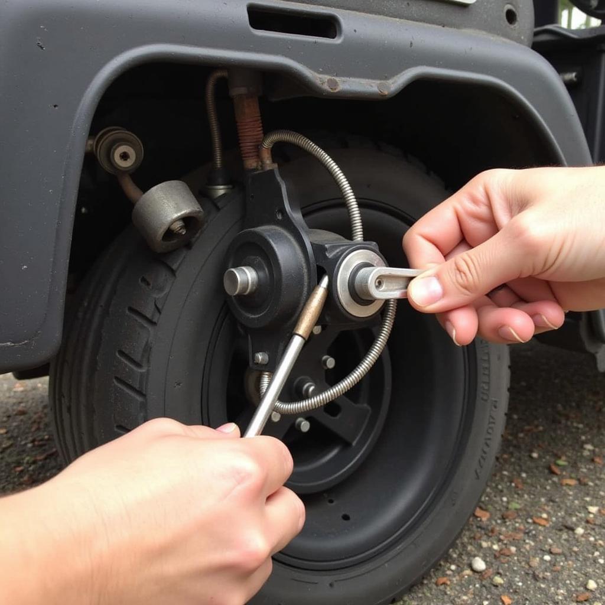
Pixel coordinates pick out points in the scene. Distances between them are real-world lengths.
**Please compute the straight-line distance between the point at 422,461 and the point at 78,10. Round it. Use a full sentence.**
distance from the point at 422,461 to the point at 78,10 is roughly 52 cm

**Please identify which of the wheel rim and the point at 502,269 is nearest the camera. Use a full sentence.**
The wheel rim and the point at 502,269 differ in depth, and the closer of them is the point at 502,269.

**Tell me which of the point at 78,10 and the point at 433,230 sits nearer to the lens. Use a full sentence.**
Between the point at 78,10 and the point at 433,230, the lens is nearest to the point at 78,10.

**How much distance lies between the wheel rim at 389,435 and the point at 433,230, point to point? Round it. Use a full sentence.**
Going straight from the wheel rim at 389,435 to the point at 433,230 covers 25 cm.

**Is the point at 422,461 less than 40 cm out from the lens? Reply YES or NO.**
NO

